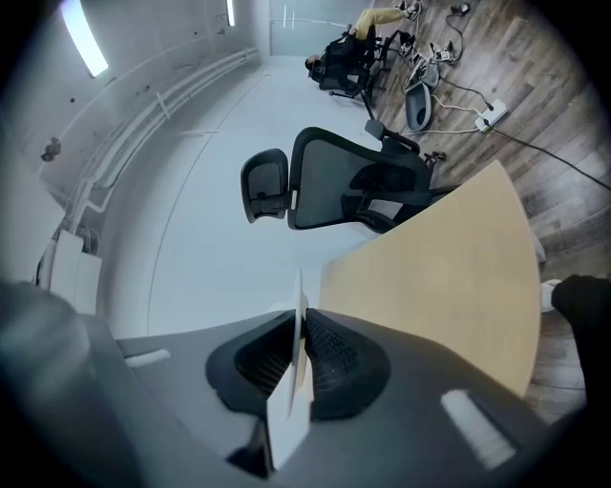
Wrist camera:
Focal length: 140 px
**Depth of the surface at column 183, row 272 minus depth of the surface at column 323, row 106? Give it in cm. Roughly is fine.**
-84

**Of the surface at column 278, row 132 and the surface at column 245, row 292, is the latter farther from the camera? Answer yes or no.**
No

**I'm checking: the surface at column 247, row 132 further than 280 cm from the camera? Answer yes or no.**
No

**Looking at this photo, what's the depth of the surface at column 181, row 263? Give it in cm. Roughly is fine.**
94

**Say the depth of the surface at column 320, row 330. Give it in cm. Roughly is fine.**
8

